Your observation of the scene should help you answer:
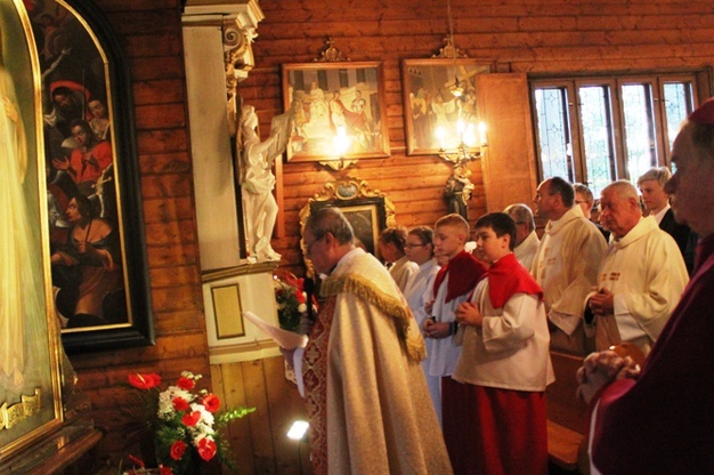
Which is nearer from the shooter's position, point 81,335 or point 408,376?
point 408,376

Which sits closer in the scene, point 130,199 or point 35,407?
point 35,407

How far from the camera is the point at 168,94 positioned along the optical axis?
5.70 meters

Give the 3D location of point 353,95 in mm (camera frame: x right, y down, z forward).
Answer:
(-56, -1977, 11968)

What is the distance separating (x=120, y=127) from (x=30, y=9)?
0.91 meters

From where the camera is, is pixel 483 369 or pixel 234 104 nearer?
pixel 483 369

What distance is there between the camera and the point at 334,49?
11852 mm

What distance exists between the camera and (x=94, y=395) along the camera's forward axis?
548 cm

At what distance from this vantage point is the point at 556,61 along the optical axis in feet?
41.6

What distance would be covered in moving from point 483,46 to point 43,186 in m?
9.33

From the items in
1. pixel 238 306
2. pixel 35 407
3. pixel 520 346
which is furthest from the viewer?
pixel 238 306

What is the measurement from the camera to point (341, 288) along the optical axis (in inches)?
163

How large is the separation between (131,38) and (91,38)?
0.86 ft

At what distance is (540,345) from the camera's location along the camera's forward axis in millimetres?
5223

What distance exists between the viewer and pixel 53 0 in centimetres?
547

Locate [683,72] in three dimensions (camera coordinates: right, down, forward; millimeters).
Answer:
(5038, -2542, 13329)

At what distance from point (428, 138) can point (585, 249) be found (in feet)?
19.3

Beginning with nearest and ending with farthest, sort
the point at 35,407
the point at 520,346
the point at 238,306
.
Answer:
the point at 35,407
the point at 520,346
the point at 238,306

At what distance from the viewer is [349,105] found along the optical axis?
1197 centimetres

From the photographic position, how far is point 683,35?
13.2 metres

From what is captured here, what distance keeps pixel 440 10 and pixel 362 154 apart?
240cm

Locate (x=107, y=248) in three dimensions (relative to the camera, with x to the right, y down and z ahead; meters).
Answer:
(-1.60, 0.07, 5.49)

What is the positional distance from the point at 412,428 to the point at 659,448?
242 cm
